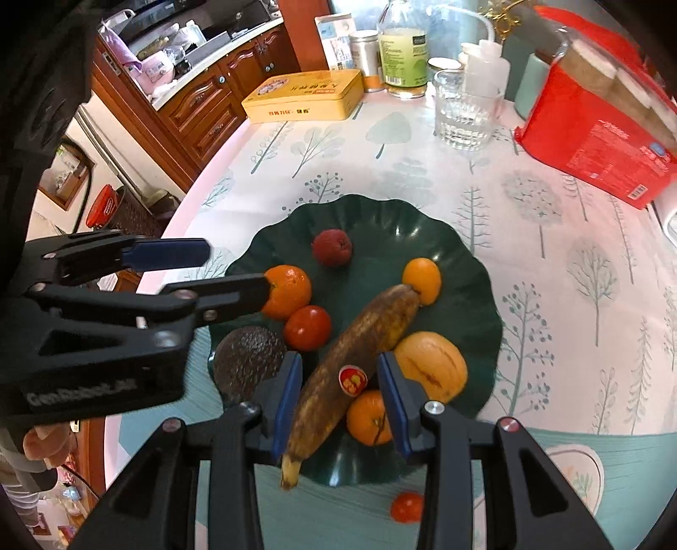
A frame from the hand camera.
Am I right that the red lychee at (332, 248) is wider than 7 cm?
Answer: no
Let me check the distance from the small tomato at (407, 507) to the brown banana at (360, 343). (in centimetres)
Answer: 13.3 cm
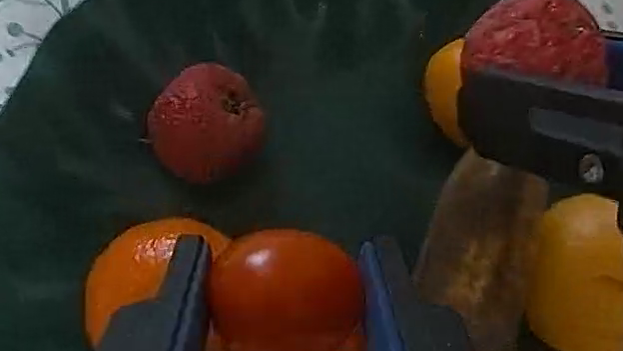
Let me check the distance from the dark green leaf-shaped plate at (330, 3) to the red tomato at (285, 293). (in centimetres)
Answer: 11.2 cm
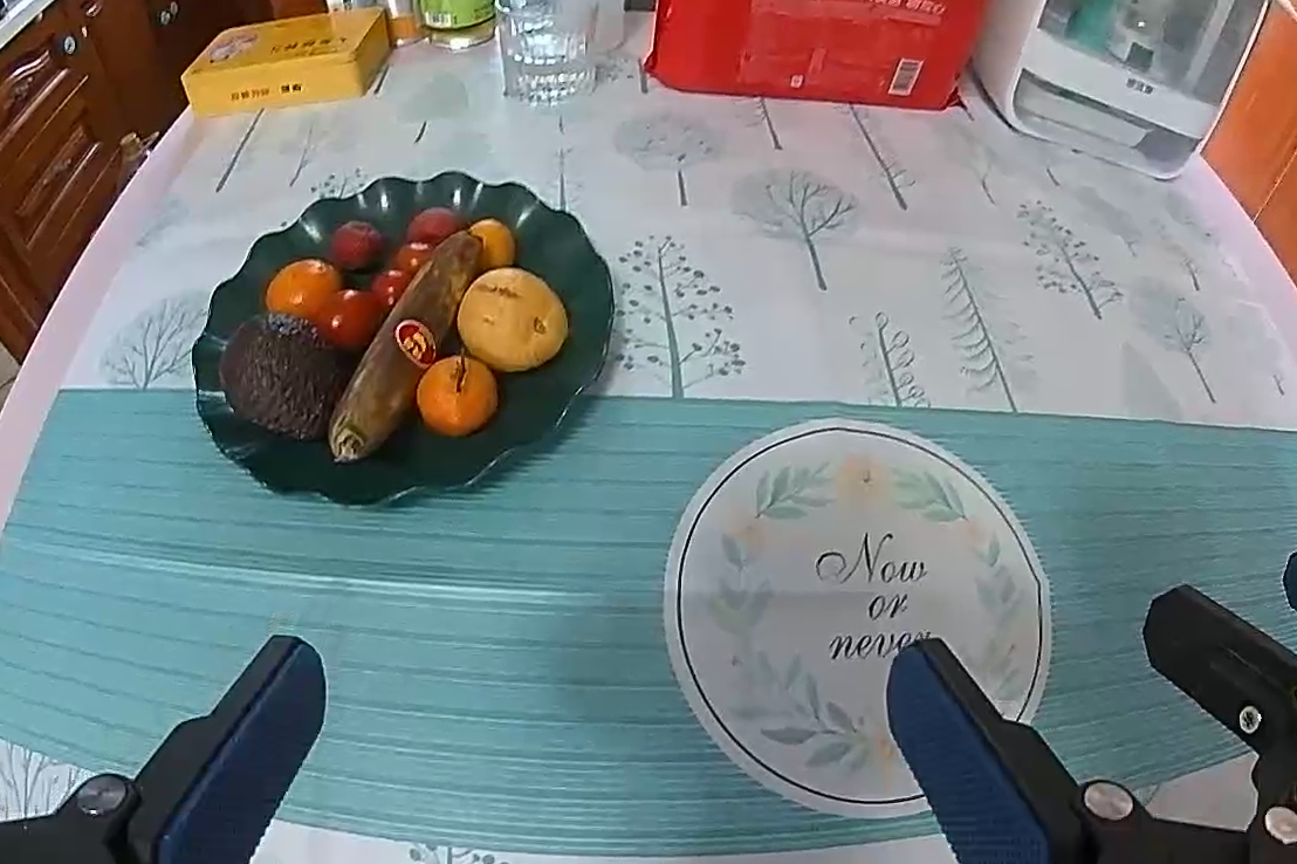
Let me check the distance from the dark green scalloped plate at (568, 264) to the yellow round fruit at (512, 322). (in centimetres)
Answer: 8.3 cm
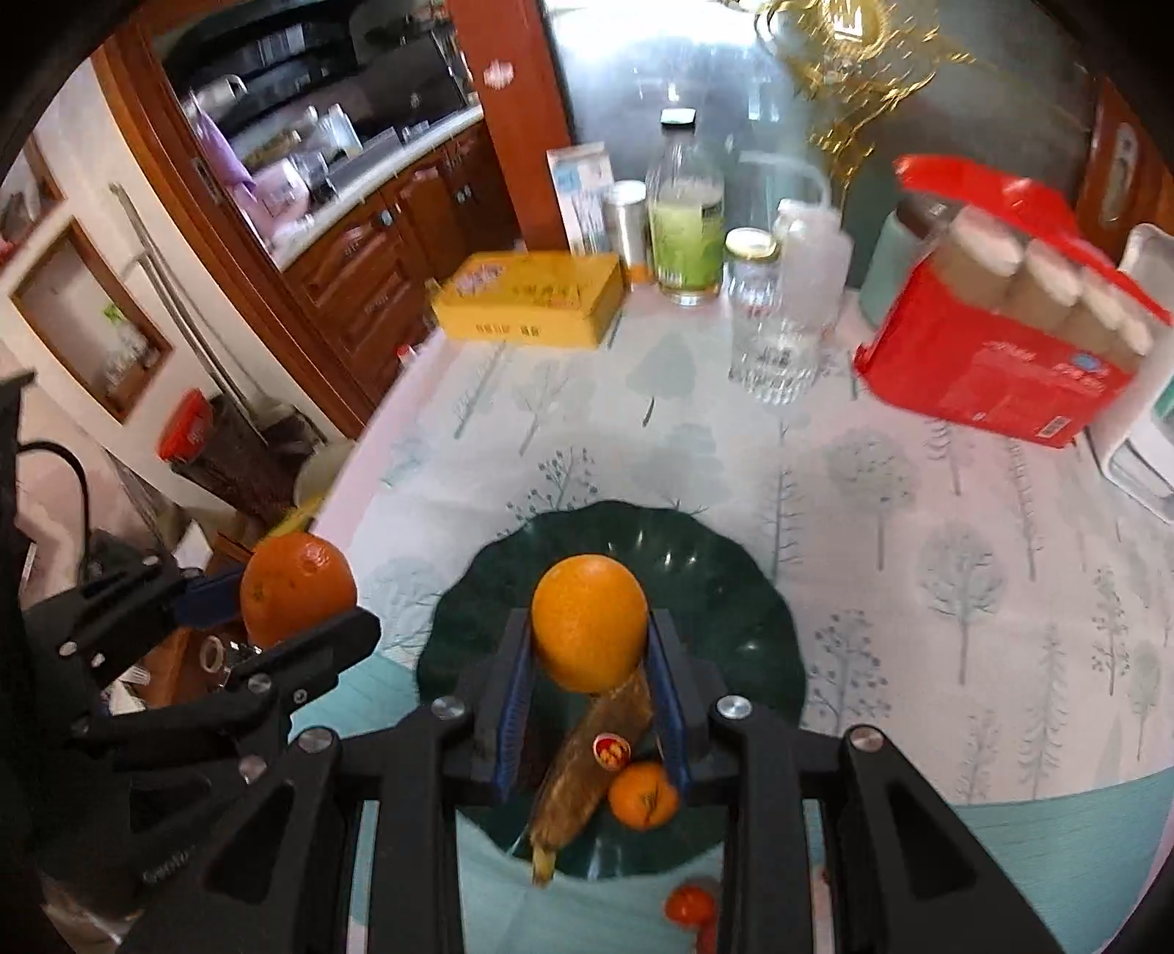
Let me check the distance from the brown-spotted banana at (587, 762) to the paler orange at (588, 622). (in centimetres)
Answer: 15.3 cm
